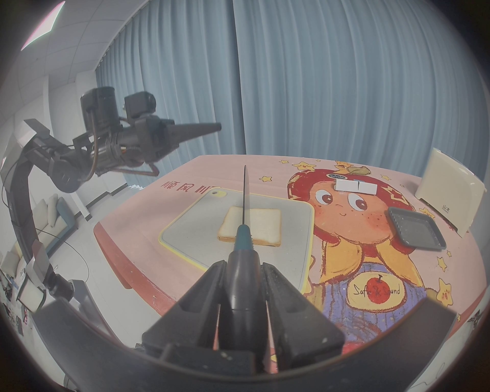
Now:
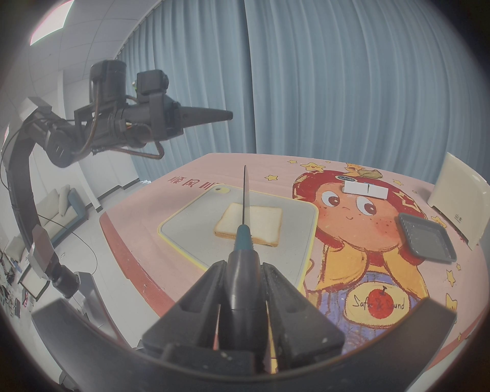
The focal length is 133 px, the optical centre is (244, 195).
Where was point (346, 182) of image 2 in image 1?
[337, 180]
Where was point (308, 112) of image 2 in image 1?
[296, 112]
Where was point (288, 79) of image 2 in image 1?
[276, 79]
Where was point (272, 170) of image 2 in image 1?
[265, 171]
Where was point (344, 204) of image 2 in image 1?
[337, 201]
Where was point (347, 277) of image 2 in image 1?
[346, 268]
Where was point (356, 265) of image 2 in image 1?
[353, 257]
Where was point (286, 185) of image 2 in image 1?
[281, 186]
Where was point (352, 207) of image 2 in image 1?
[345, 203]
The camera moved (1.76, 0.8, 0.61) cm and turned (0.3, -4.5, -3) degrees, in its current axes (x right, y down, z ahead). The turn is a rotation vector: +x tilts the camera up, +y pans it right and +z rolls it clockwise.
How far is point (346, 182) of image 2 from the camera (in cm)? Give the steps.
In image 1: (337, 180)
Lens distortion: too large to triangulate
Depth by eye: about 26.1 cm
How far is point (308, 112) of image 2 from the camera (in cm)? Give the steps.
In image 1: (296, 112)
Lens distortion: too large to triangulate
Depth by eye: about 77.6 cm
